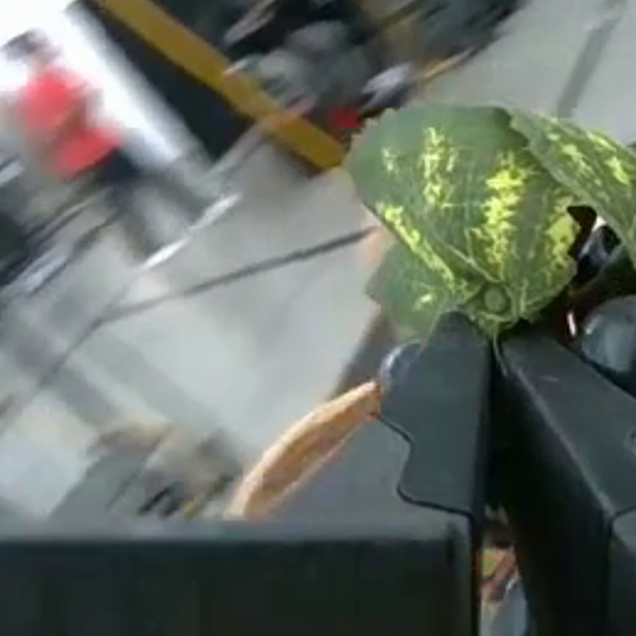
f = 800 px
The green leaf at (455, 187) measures 2.1cm across.
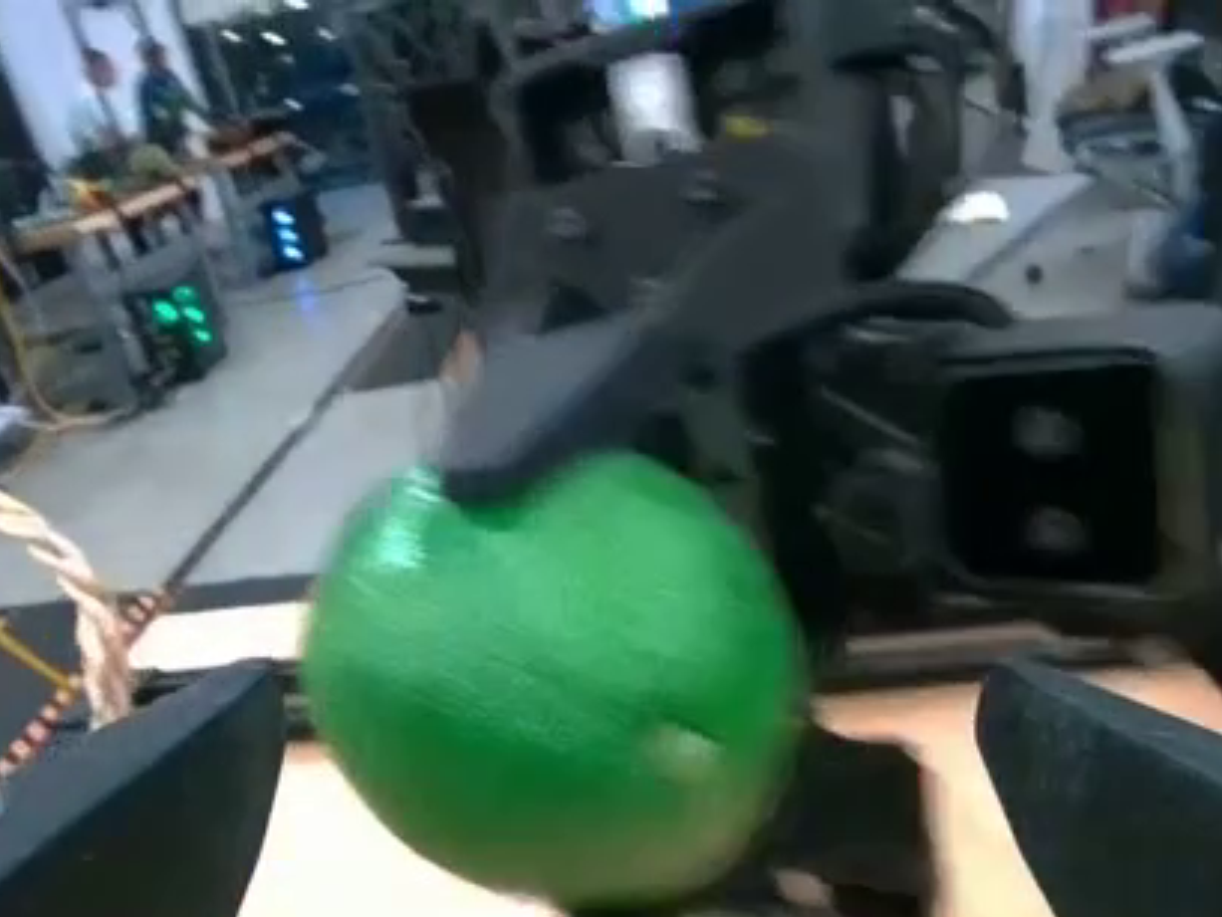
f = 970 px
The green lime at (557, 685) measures 6.5cm across.
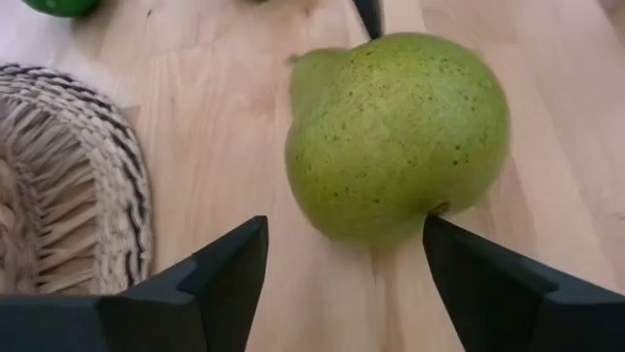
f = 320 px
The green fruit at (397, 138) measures 7.6cm across.
